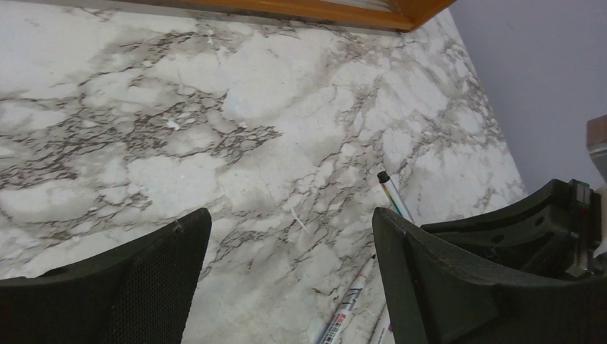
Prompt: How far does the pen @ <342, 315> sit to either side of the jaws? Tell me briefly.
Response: Just about 0.036 m to the right.

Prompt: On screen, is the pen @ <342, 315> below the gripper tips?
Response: Yes.

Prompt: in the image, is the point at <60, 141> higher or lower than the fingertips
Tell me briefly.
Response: The point at <60, 141> is higher in the image.

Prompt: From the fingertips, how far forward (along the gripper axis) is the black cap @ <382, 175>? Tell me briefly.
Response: The black cap @ <382, 175> is 0.094 m ahead.

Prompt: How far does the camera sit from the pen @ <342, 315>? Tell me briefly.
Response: Somewhere near 0.247 m.

